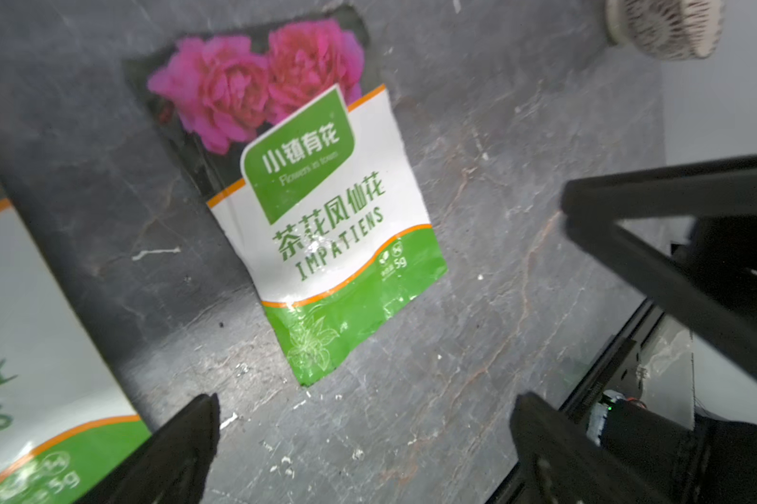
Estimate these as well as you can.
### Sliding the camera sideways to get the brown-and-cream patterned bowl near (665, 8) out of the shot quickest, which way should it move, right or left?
left

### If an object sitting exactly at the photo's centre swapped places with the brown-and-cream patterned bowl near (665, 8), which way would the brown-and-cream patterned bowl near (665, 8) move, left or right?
left

